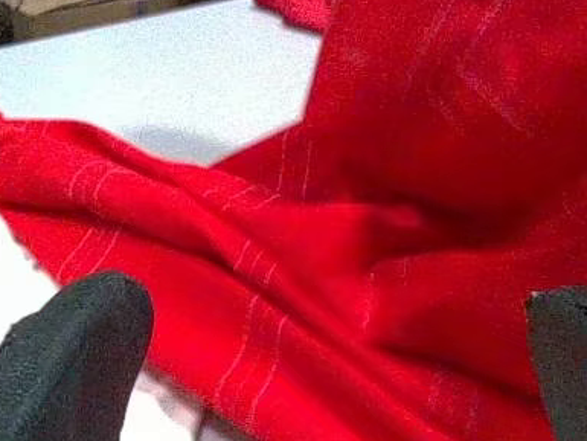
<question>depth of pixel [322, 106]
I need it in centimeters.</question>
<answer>Roughly 28.0 cm.</answer>
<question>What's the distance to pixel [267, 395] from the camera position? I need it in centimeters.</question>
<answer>Roughly 22.9 cm.</answer>
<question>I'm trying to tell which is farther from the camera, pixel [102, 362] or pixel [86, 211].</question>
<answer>Pixel [86, 211].</answer>
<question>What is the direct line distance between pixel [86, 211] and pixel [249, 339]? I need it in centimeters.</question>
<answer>Roughly 11.4 cm.</answer>
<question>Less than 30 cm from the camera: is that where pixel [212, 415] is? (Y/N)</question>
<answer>Y.</answer>
